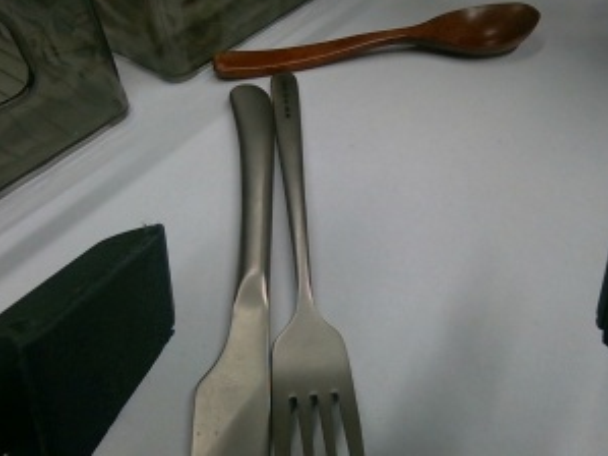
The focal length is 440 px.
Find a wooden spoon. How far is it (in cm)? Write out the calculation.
Position in the image: (478, 31)
Edge pixels: (216, 69), (536, 23)
Apparent span = √((536 − 216)² + (69 − 23)²) = 323 px
True span ≈ 17.6 cm
Distance from the camera = focal length × true span / apparent span = 440 × 17.6 / 323 = 24.0 cm
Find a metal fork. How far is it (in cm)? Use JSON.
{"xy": [312, 369], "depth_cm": 13.1}
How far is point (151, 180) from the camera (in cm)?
17.6
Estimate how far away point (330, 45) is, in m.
0.232
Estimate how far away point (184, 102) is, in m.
0.207
